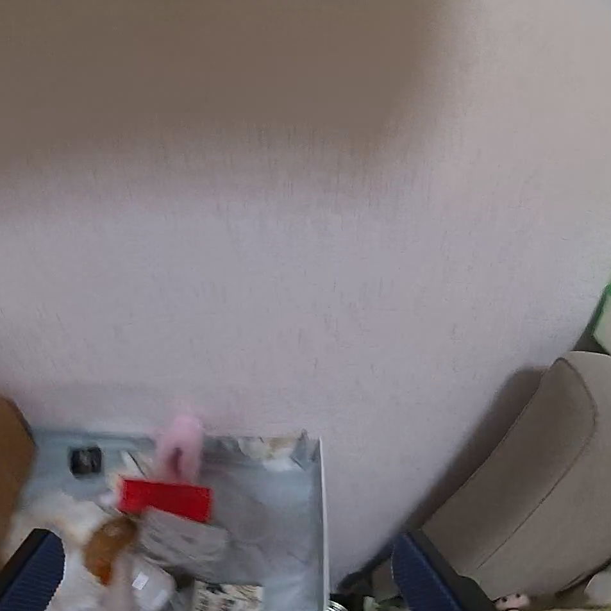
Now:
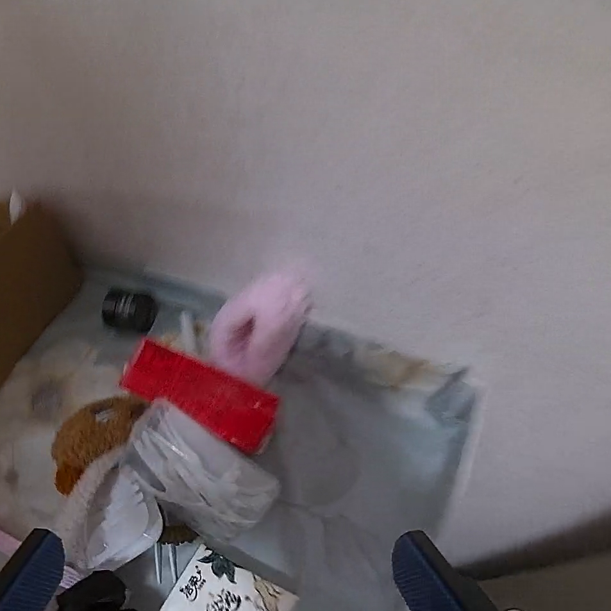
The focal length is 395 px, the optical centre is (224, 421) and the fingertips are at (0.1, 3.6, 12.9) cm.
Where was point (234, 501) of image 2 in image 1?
[206, 551]
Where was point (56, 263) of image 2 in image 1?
[21, 437]
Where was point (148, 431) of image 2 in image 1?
[145, 530]
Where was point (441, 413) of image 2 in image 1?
[301, 461]
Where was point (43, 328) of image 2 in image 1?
[19, 488]
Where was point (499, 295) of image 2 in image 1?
[308, 391]
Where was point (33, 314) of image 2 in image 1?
[16, 479]
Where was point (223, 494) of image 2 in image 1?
[199, 549]
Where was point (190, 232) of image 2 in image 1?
[119, 403]
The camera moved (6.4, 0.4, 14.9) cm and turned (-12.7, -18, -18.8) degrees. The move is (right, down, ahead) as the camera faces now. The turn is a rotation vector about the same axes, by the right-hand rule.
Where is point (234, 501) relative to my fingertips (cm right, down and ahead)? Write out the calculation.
Match in image 1: (206, 551)
Lens distortion: small
Without the rotation = (206, 551) rotated by (12.7, 18, 18.8) degrees = (302, 470)
Parallax in x = 302 - 234 = 68 px
Pixels from centre = 302 - 224 = 78 px
Depth = (focal length × move right - pixels from centre × move ahead) / parallax = (395 × 6.4 - 78 × 14.9) / 68 = (2528 - 1162.2) / 68 = 1365.8 / 68 = 20.1 cm
Right of the camera = (x - centre x) × depth / focal length = (234 - 224) × 20.1 / 395 = 0.5 cm
Down from the camera = (y - centre y) × depth / focal length = (501 - 421) × 20.1 / 395 = 4.1 cm
From the fingertips = (right, down, depth) - fingertips = (0.5, 4.1, 20.1) - (0.1, 3.6, 12.9) = (0.4, 0.5, 7.2) cm
Would the fingertips close on that exact spot? no
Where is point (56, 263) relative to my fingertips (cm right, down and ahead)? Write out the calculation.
Match in image 1: (21, 437)
Lens distortion: large, but it has little effect on this depth
Without the rotation = (21, 437) rotated by (12.7, 18, 18.8) degrees = (174, 309)
Parallax in x = 174 - 56 = 118 px
Pixels from centre = 174 - 224 = -50 px
Depth = (focal length × move right - pixels from centre × move ahead) / parallax = (395 × 6.4 - (-50) × 14.9) / 118 = (2528 - (-745)) / 118 = 3273 / 118 = 27.7 cm
Right of the camera ≈ -13.4 cm
Down from the camera ≈ -12.7 cm
From the fingertips = (right, down, depth) - fingertips = (-13.4, -12.7, 27.7) - (0.1, 3.6, 12.9) = (-13.5, -16.3, 14.8) cm
Would the fingertips close on that exact spot? no
